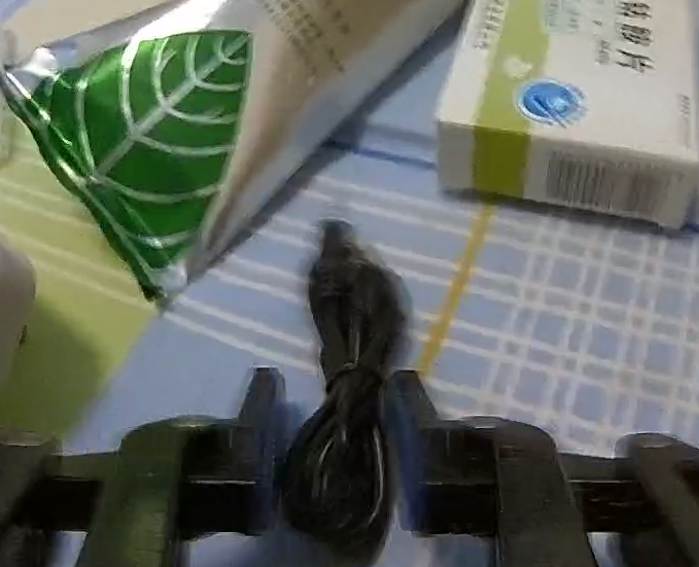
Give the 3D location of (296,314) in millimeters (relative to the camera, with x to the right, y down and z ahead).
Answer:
(-13, 8, 195)

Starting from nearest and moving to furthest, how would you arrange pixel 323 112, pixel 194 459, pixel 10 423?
pixel 194 459 → pixel 10 423 → pixel 323 112

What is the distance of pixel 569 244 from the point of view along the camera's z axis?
20.2 cm

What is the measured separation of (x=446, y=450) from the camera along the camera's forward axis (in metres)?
0.102

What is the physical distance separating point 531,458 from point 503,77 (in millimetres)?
141

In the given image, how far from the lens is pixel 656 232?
0.662 ft

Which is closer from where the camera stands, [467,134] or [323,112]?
[467,134]

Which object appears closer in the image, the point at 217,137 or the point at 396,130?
the point at 217,137

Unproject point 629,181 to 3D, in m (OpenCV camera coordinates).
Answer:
(0.073, -0.026, 0.192)

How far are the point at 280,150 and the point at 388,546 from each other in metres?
0.115

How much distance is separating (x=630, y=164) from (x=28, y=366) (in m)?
0.165

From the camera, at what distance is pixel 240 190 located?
0.207 m

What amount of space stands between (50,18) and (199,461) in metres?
0.258

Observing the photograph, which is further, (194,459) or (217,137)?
(217,137)

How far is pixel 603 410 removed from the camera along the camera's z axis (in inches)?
6.76

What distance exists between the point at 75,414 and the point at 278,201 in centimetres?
8.3

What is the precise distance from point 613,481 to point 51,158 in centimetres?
16.7

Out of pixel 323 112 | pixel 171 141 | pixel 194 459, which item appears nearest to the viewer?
pixel 194 459

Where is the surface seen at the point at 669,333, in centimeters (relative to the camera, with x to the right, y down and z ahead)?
(8.0, 1.4, 18.2)

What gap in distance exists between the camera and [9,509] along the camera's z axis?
0.074 m

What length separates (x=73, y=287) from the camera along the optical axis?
204 millimetres

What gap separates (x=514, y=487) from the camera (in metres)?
0.082

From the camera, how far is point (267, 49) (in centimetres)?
20.6
